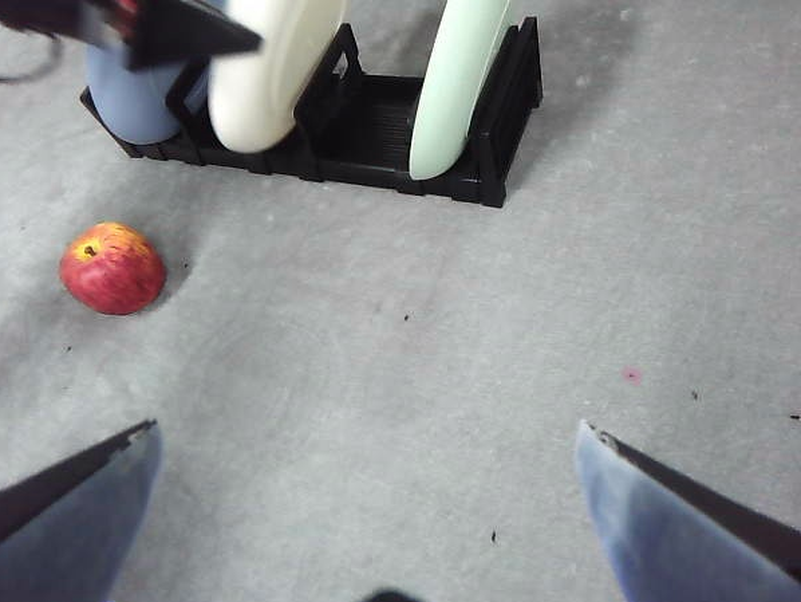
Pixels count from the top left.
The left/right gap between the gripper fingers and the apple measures 21.0 centimetres to the left.
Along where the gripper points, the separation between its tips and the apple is 34.1 centimetres.
